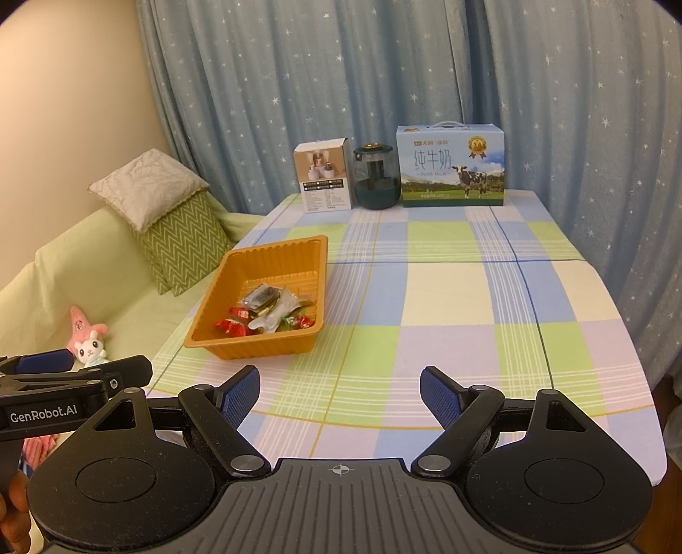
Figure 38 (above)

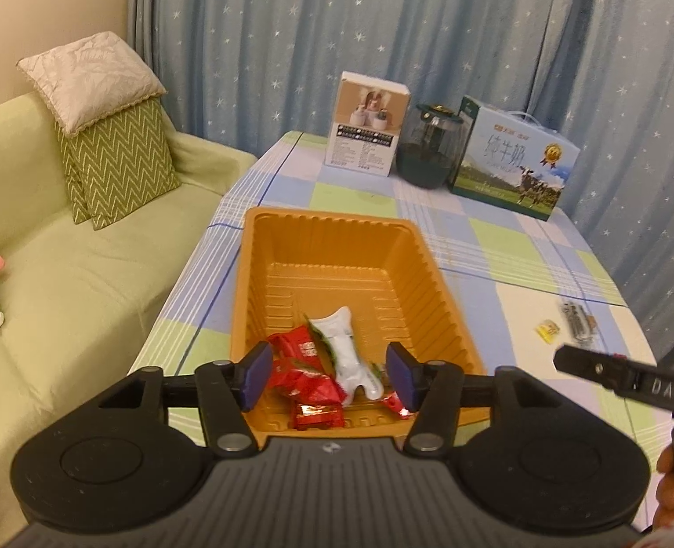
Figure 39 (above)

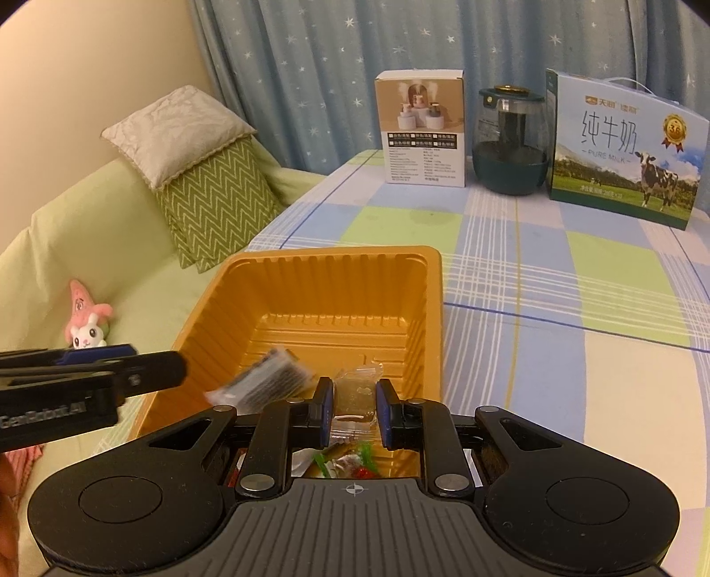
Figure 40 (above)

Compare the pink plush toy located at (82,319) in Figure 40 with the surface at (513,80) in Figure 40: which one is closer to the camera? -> surface at (513,80) in Figure 40
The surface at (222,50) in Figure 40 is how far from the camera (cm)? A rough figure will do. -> 99
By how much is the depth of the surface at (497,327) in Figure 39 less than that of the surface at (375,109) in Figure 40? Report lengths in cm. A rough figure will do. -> 46
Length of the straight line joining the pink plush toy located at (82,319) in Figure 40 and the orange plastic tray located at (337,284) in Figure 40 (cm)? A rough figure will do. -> 105
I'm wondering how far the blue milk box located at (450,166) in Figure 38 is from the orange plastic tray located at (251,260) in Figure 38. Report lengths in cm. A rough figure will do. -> 53
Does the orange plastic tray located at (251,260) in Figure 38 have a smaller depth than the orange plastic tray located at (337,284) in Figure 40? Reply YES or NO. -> NO
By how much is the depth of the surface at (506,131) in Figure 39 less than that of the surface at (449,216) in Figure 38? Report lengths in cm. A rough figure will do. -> 18
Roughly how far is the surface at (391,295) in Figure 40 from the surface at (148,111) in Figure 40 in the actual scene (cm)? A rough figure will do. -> 119
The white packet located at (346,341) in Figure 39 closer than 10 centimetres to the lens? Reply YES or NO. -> NO
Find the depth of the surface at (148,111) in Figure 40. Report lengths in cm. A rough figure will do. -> 88
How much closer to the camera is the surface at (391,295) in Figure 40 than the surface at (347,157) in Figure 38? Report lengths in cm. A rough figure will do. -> 48
